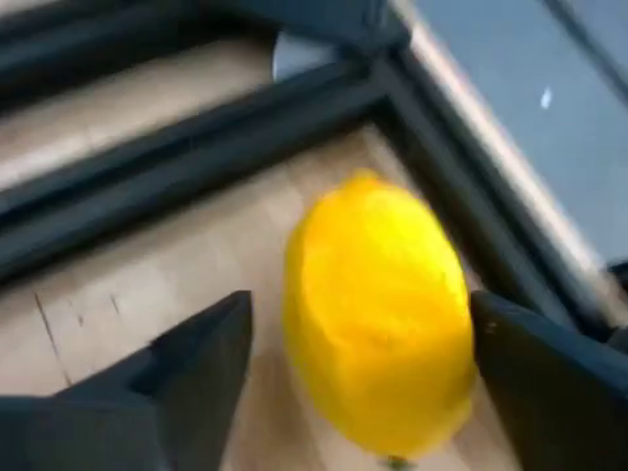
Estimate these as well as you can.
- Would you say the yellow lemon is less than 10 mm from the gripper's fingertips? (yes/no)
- no
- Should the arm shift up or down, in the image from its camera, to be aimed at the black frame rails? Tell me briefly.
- Up, toward the black frame rails.
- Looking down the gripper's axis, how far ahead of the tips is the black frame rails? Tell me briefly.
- 31 mm or so.
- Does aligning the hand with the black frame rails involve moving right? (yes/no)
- no
